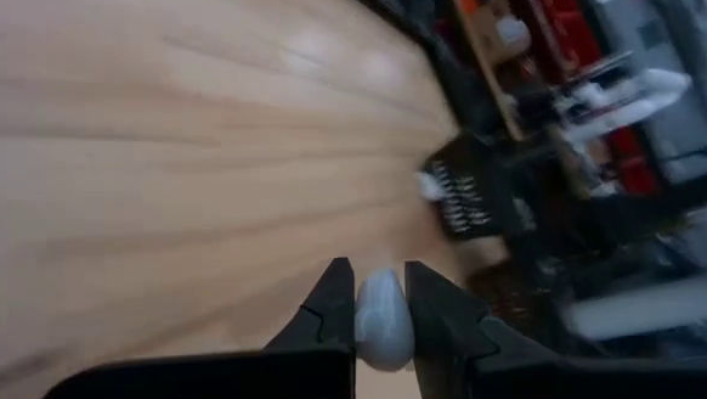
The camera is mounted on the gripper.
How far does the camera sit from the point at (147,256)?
Approximately 133mm.
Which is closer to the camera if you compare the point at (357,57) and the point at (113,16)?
It's the point at (113,16).
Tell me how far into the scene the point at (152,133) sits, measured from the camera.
Looks like 152mm.
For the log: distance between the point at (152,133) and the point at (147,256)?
Close to 49mm.
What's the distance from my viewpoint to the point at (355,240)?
Depth: 243mm.
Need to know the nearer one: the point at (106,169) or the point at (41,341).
The point at (41,341).
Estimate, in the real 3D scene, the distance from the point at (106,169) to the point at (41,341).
About 56mm apart.
